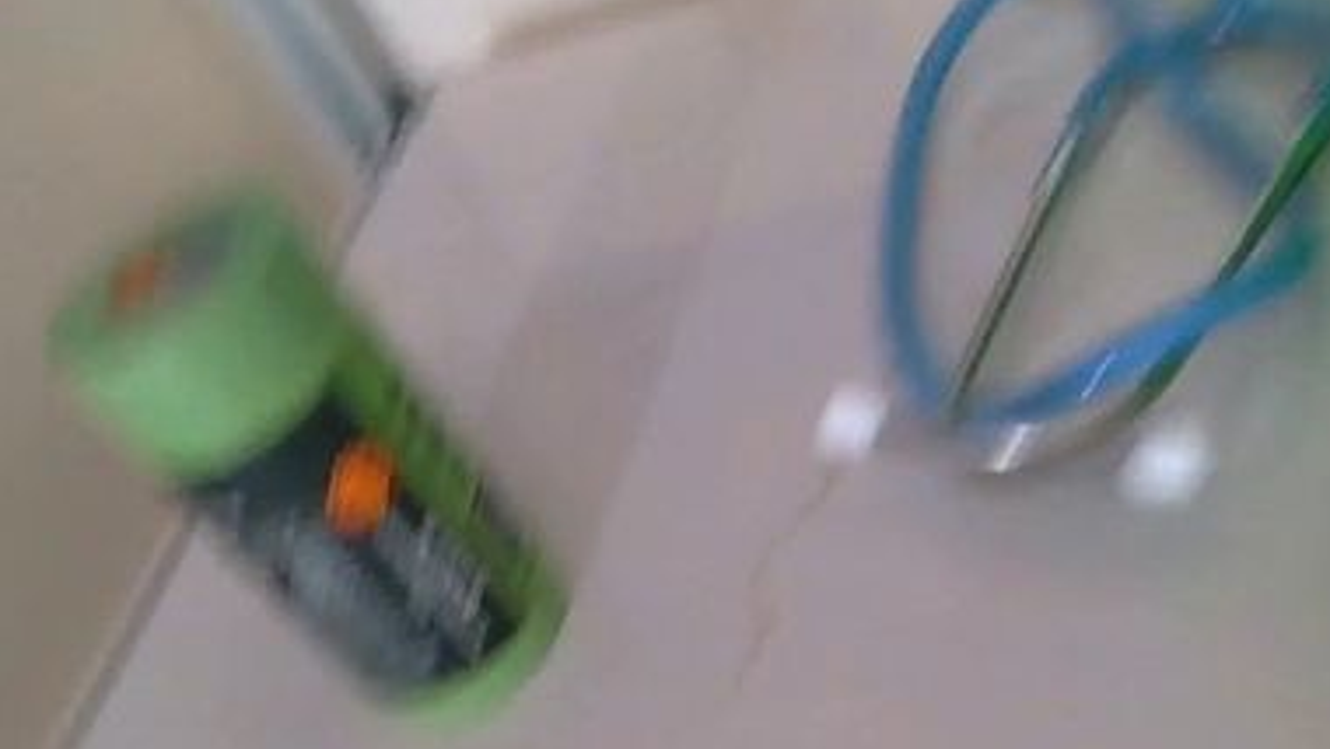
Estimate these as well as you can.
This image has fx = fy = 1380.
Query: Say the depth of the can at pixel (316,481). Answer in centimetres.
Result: 24.6
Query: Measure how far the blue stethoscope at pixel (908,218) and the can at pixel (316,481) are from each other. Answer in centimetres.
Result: 16.6
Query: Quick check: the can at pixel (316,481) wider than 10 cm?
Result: No.
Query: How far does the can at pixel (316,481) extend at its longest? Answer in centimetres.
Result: 10.6
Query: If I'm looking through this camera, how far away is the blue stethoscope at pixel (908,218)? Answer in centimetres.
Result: 34.4
